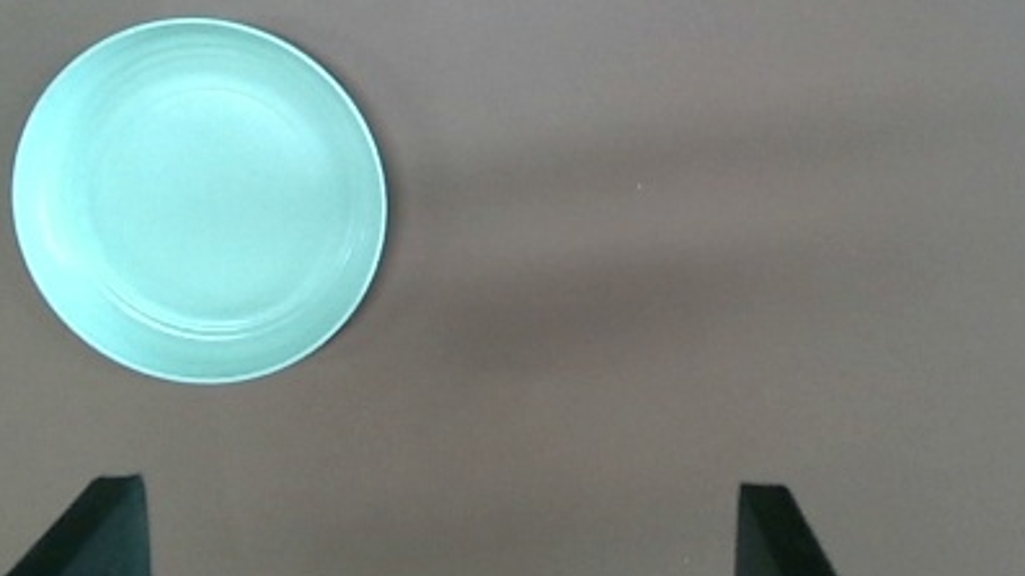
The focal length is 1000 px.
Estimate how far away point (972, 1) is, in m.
0.54
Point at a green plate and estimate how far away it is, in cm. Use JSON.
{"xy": [200, 200], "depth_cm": 55.0}
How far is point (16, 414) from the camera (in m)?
0.57
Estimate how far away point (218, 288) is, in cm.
55.6
